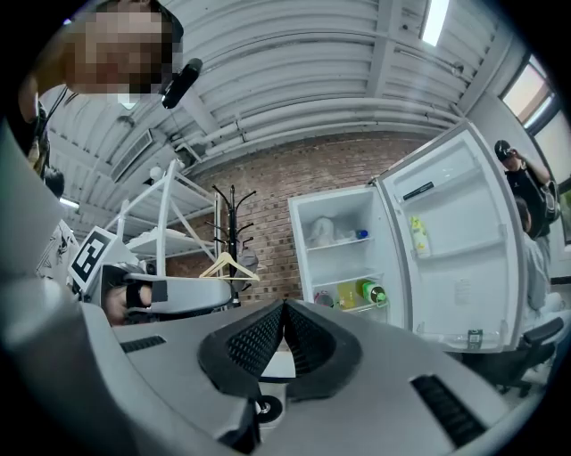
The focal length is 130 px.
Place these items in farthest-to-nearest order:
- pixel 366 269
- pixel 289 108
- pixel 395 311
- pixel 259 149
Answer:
1. pixel 259 149
2. pixel 289 108
3. pixel 366 269
4. pixel 395 311

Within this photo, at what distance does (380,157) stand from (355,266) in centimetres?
125.5

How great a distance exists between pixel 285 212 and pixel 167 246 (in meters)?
1.167

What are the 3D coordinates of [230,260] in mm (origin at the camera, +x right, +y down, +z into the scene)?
(-317, 185, 743)

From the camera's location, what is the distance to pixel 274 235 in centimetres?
122.5

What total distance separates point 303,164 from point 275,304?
147.3 cm

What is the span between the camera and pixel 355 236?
30.98 inches

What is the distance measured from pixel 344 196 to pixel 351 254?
0.522 metres

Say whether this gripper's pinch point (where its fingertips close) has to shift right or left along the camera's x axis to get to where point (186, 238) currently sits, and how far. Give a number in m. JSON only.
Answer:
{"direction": "left", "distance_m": 0.767}

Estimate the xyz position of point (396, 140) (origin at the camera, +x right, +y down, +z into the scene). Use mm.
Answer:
(1417, -1131, 1230)

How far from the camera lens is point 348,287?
0.700 metres

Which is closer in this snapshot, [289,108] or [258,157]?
[289,108]

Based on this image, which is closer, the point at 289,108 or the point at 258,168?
the point at 289,108

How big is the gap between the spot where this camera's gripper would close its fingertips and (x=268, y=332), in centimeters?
3.3

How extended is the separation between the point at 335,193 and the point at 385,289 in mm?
603

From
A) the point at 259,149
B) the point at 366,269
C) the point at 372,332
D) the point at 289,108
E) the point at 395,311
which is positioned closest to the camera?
the point at 372,332

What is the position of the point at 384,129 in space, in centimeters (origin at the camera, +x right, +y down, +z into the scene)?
(128.6, -129.5, 127.4)

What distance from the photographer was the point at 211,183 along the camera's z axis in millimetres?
1528

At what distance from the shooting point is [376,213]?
0.639 m

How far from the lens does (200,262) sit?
134.0 centimetres

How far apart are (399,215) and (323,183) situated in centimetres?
89.3

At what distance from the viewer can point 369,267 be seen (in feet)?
2.645

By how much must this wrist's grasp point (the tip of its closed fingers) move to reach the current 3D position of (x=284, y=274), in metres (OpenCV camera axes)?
(-0.001, 0.349, 1.034)

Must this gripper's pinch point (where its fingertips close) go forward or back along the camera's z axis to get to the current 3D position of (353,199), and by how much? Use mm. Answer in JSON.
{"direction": "forward", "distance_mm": 583}

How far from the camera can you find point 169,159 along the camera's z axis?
3.942ft

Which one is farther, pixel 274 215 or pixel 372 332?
pixel 274 215

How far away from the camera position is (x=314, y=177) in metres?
1.288
